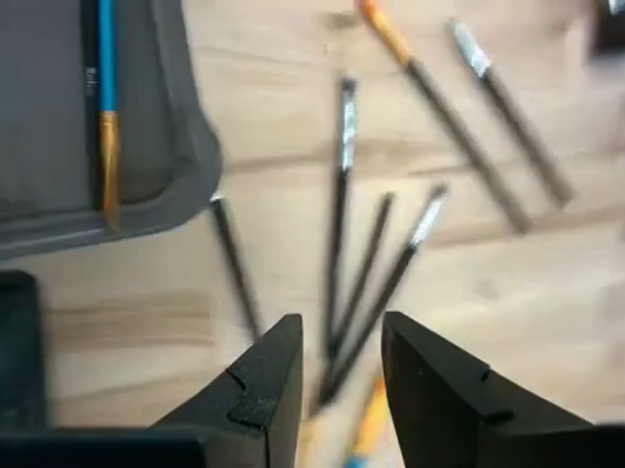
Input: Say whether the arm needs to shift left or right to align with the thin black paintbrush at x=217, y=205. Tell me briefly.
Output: Easy: left.
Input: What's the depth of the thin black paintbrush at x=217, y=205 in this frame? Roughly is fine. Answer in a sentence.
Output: I'd estimate 224 millimeters.
